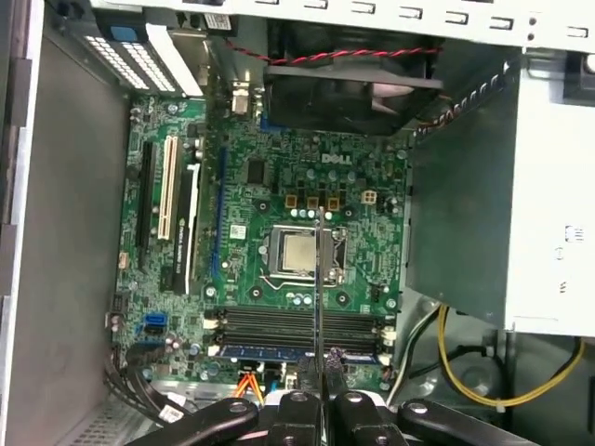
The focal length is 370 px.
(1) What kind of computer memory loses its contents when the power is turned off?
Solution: Volatile memory, such as RAM
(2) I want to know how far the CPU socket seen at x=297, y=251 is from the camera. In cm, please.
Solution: ~31.7 cm
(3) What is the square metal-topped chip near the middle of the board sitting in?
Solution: It is sitting in a socket with a metal frame.
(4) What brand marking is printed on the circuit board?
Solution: The word DELL is printed on it in light letters.
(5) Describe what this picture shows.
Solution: It shows the inside of an open desktop computer seen from above, with a dark gripper reaching in from the bottom edge.
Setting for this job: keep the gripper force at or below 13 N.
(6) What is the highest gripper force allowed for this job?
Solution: The highest gripper force allowed is 13 N.
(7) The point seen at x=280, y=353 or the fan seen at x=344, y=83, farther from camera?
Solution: the point seen at x=280, y=353
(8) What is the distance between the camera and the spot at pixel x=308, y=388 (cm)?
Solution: ~13.3 cm
